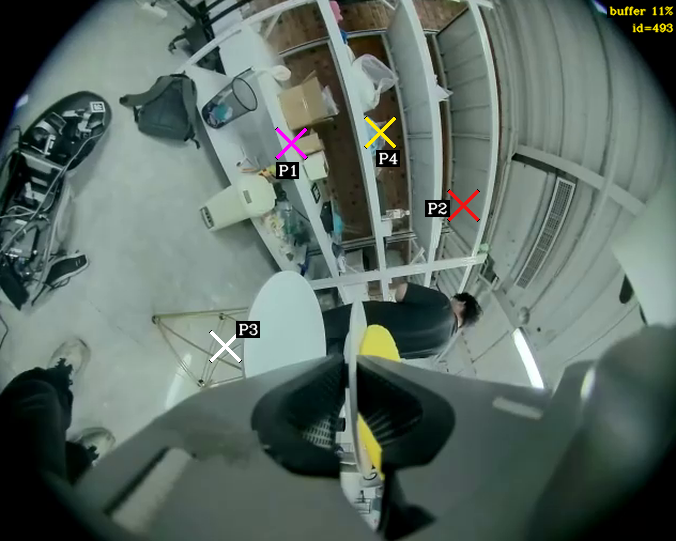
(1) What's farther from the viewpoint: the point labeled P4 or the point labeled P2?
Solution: The point labeled P2 is the farther one.
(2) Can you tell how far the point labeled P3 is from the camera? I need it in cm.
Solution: Approximately 78.6 cm.
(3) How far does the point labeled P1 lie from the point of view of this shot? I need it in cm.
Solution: 76.2 cm.
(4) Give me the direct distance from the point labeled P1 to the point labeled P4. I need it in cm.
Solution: Around 49.0 cm, point to point.
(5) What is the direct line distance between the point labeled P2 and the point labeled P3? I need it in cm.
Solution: approx 205.9 cm
